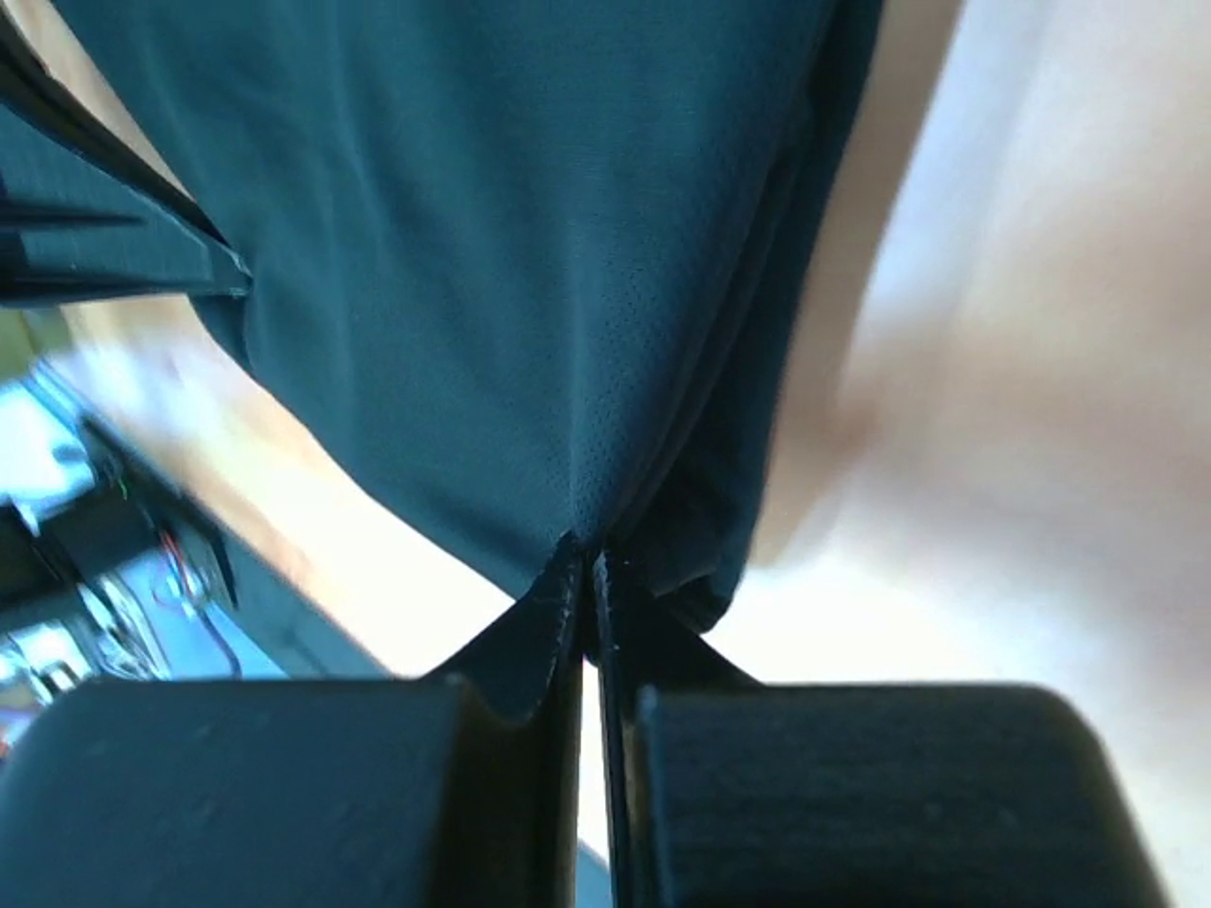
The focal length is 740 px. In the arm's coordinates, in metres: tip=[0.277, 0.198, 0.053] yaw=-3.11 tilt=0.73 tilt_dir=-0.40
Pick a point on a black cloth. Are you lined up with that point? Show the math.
Black cloth: at (519, 222)
Spot straight below the gripper: (634, 516)
Gap right in the picture ≈ -0.045 m
Gap up in the picture ≈ 0.051 m
Picture right, in the arm's axes = (cos(yaw), sin(yaw)) = (cos(-3.11), sin(-3.11)) = (-1.000, -0.032)
Picture up, in the arm's axes = (-sin(yaw), cos(yaw)) = (0.032, -1.000)
Move = gap right * picture right + gap up * picture up = -0.045 * (-1.000, -0.032) + 0.051 * (0.032, -1.000) = (0.047, -0.050) m
Goal = tip + move = (0.277, 0.198) + (0.047, -0.050) = (0.324, 0.148) m
Length of the move = sqrt(0.047^2 + (-0.050)^2) = 0.069 m
Lined up (within 0.02 m)? 0.069 >= 0.02, so no
